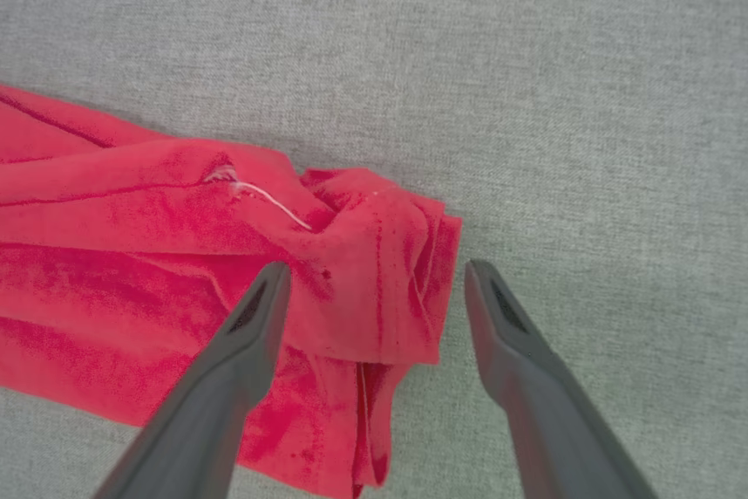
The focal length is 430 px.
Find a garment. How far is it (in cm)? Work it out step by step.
Location: (72, 234)
Edges: (70, 405), (141, 127)
Size in the image = sqrt((141 - 70)**2 + (405 - 127)**2) = 287 px
Real size ~ 10.5 cm
Depth = focal length * real size / size in the image = 430 * 10.5 / 287 = 15.7 cm
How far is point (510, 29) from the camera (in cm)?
15.2
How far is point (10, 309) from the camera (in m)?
0.153
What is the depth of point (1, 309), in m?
0.154
